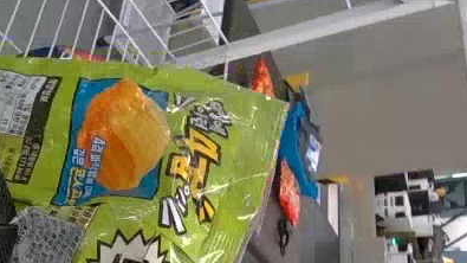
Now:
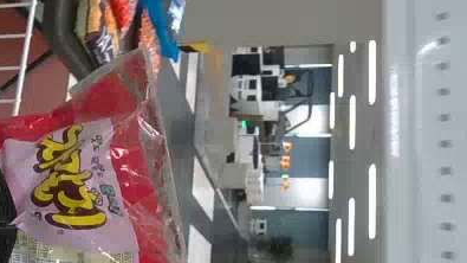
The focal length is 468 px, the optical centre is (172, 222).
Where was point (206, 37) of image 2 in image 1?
[344, 169]
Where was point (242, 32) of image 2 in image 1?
[381, 162]
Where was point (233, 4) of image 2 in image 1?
[368, 138]
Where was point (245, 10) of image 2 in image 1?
[381, 142]
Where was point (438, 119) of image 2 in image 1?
out of view
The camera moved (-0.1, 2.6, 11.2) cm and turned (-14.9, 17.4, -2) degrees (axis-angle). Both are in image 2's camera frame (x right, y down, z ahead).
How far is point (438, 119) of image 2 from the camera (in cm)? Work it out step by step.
In image 1: out of view, so can't triangulate
Depth ≈ 26.4 cm
